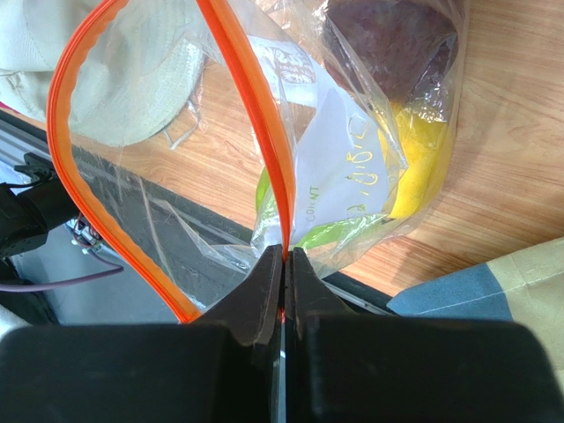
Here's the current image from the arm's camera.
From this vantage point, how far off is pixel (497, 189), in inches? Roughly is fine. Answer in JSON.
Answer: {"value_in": 10}
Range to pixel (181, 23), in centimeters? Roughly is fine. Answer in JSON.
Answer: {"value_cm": 31}
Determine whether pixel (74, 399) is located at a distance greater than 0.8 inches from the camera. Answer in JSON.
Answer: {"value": true}
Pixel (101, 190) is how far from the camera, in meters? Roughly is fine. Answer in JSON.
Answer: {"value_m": 0.50}
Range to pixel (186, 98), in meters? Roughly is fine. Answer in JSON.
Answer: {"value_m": 0.35}
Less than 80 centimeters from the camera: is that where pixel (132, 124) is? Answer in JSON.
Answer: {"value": true}
